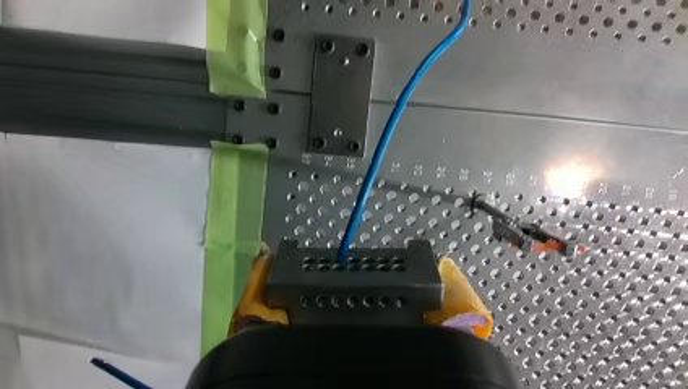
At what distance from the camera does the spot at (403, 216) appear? 43.5 centimetres.
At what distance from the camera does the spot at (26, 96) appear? 44.0 centimetres.
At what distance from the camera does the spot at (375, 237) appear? 43.9 centimetres.
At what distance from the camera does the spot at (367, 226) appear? 43.7 centimetres.
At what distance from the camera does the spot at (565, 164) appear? 42.4 centimetres.
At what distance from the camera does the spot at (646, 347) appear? 44.6 centimetres.
